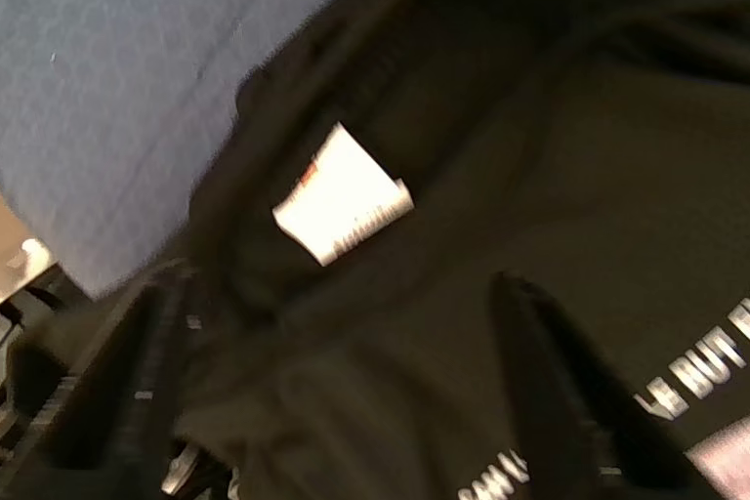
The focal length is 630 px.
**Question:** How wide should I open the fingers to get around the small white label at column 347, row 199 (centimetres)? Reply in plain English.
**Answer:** 3.0 cm, roughly.

